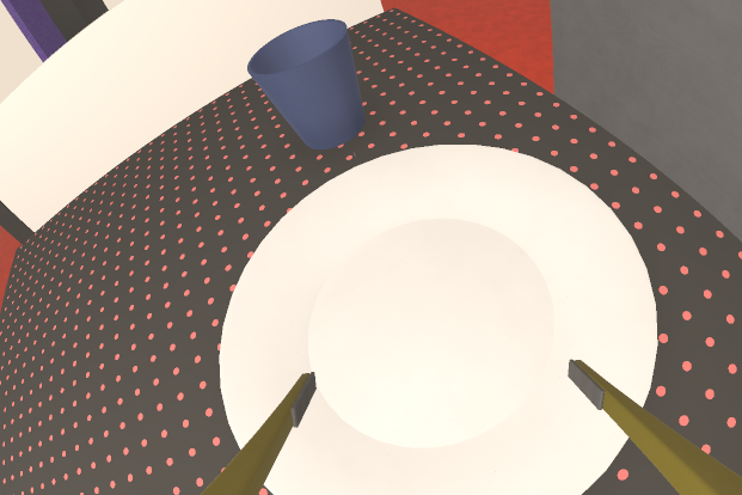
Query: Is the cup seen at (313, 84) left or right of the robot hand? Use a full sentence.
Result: To center on the cup seen at (313, 84), the arm must translate left.
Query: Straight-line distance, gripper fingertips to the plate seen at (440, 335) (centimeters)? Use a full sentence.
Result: The plate seen at (440, 335) sits 11.0 cm from the gripper's fingertips.
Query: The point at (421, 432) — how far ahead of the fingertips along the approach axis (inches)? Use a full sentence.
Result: Counting only the direction the gripper points, the point at (421, 432) is ahead of the jaw tips by 2.9 in.
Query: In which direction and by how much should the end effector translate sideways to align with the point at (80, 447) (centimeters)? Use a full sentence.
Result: The lateral offset of the point at (80, 447) from the gripper fingertips is 26.9 cm left.
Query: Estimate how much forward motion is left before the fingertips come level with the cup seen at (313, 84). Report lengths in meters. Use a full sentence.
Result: Looking down the gripper's axis, the fingertips are behind the cup seen at (313, 84) by 0.187 m.
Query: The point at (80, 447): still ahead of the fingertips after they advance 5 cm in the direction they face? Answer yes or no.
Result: yes
